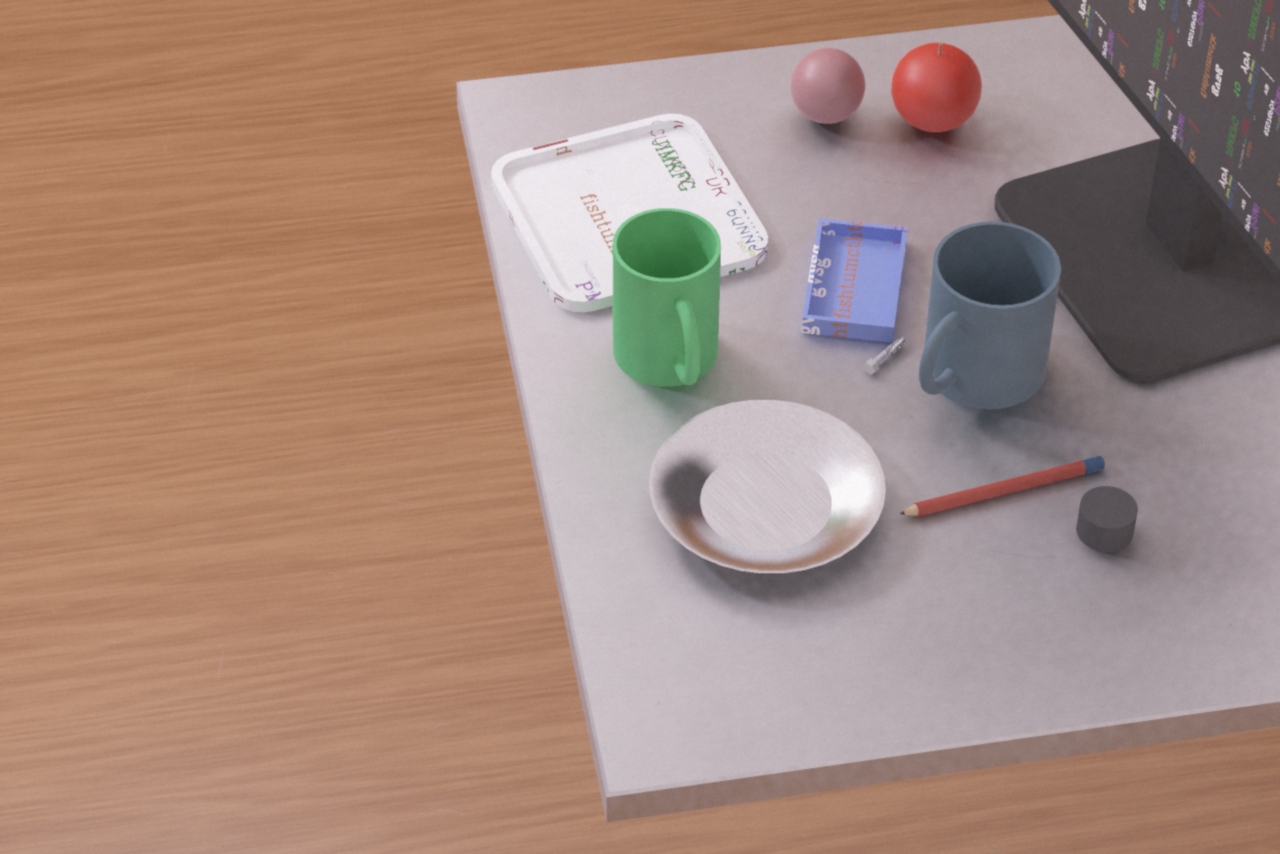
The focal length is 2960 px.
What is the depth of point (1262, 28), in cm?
189.8
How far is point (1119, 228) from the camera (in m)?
2.151
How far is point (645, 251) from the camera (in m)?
2.053
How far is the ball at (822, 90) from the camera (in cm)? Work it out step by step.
Real size ≈ 5.6 cm
Opposite edges: (801, 112), (854, 59)
Apparent size = √((854 − 801)² + (112 − 59)²) = 75 px
Distance = focal length × real size ÷ apparent size = 2960 × 5.6 ÷ 75 = 221.0 cm
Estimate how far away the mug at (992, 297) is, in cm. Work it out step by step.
Real size ≈ 12.9 cm
Opposite edges: (978, 408), (1002, 222)
Apparent size = √((1002 − 978)² + (408 − 222)²) = 188 px
Distance = focal length × real size ÷ apparent size = 2960 × 12.9 ÷ 188 = 203.1 cm
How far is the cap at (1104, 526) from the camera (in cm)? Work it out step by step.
Real size ≈ 4.3 cm
Opposite edges: (1100, 550), (1112, 487)
Apparent size = √((1112 − 1100)² + (550 − 487)²) = 64 px
Distance = focal length × real size ÷ apparent size = 2960 × 4.3 ÷ 64 = 198.9 cm
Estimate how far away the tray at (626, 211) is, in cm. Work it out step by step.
Real size ≈ 16.8 cm
Opposite edges: (520, 240), (735, 182)
Apparent size = √((735 − 520)² + (240 − 182)²) = 223 px
Distance = focal length × real size ÷ apparent size = 2960 × 16.8 ÷ 223 = 223.0 cm
